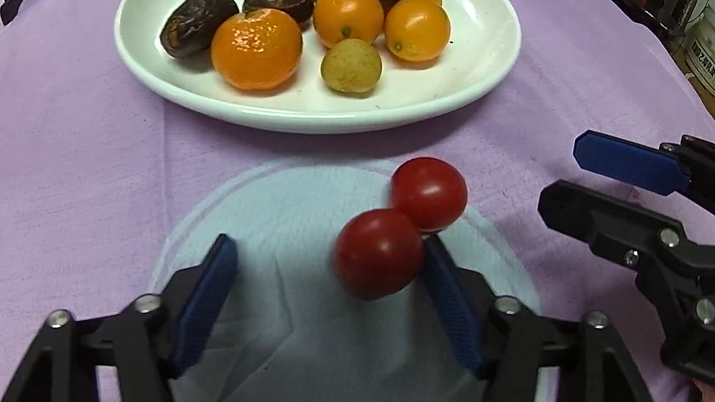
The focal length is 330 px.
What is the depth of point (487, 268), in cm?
11.7
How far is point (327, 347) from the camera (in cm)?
10.1
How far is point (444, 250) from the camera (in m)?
0.10
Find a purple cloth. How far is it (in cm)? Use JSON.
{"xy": [46, 178], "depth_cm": 13.0}
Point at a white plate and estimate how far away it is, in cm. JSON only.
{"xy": [481, 52], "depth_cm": 17.3}
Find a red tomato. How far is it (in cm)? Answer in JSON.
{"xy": [379, 247], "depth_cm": 9.9}
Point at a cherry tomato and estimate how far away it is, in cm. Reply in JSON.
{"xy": [427, 188], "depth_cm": 11.4}
